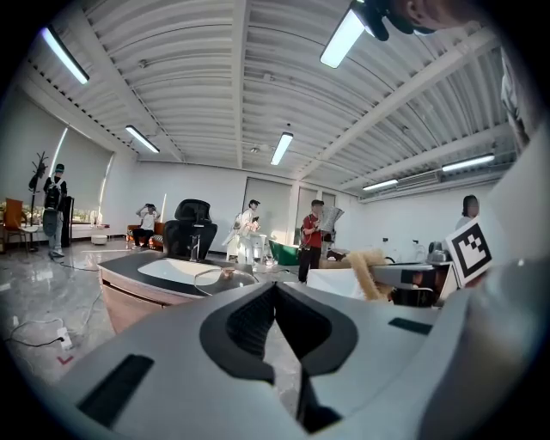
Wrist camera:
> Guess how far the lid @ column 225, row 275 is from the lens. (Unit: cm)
55.4 cm, roughly.
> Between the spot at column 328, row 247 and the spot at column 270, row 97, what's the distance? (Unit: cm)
400.3 cm or so.
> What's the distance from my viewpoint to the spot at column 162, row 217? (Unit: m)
Approximately 3.196 m.
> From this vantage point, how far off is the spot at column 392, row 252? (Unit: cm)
328.7 cm, roughly.
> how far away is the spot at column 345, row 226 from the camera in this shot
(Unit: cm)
Around 451.2 cm.
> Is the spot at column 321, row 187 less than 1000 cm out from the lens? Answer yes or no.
yes
